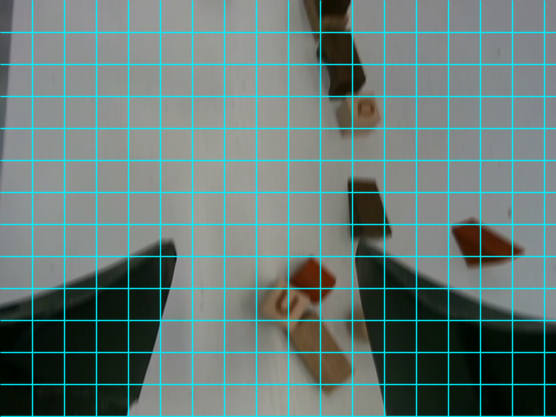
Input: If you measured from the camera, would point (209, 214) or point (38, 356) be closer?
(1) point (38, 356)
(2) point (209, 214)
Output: (1)
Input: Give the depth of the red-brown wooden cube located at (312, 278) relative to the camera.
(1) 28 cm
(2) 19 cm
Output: (1)
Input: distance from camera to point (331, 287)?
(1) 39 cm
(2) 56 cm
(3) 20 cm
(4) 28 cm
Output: (4)
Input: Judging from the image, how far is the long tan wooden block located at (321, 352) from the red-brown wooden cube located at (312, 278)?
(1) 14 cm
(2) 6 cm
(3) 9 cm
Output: (2)
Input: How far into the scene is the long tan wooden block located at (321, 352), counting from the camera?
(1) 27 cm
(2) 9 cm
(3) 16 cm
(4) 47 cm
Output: (1)
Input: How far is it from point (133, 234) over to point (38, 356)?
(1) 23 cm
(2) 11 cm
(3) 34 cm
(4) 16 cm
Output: (1)
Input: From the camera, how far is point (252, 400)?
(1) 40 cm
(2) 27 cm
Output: (2)
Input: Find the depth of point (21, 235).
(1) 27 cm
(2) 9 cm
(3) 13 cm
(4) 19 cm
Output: (1)
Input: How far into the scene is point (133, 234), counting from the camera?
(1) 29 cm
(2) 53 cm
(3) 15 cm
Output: (1)
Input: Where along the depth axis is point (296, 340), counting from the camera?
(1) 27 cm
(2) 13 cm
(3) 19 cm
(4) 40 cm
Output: (1)
